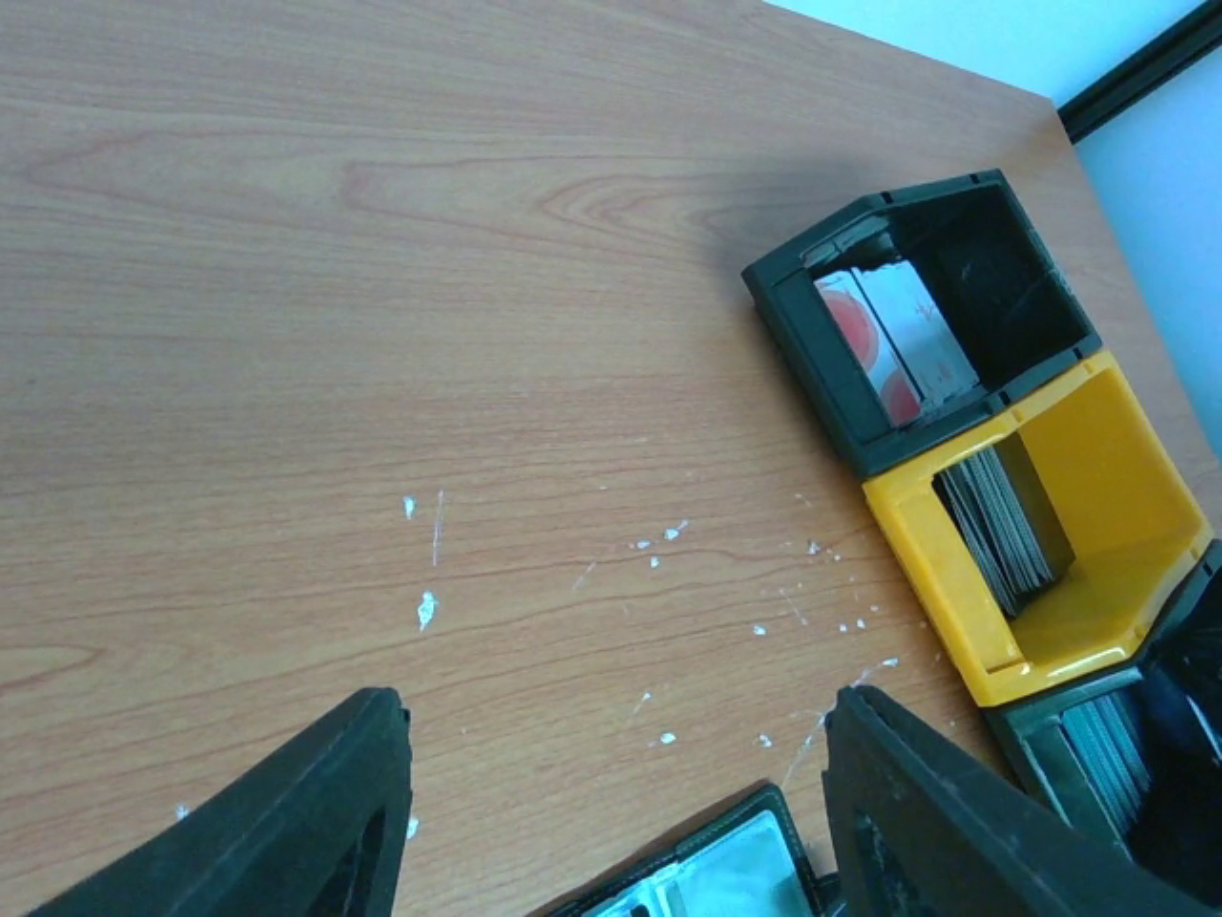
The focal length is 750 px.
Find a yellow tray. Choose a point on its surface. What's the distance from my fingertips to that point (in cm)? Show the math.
Where the fingertips would meet: pixel (615, 734), depth ≈ 9.5 cm
Yellow tray: pixel (1131, 516), depth ≈ 42.8 cm
Forward = object depth - fingertip depth = 42.8 - 9.5 = 33.3 cm
Right of the fingertips ≈ 30.4 cm
Down from the fingertips ≈ -0.3 cm
Distance = √(forward² + right² + down²) = √(33.3² + 30.4² + (-0.3)²) = 45.1 cm
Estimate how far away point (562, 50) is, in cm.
40.4
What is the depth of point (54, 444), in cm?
23.0
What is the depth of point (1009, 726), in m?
0.349
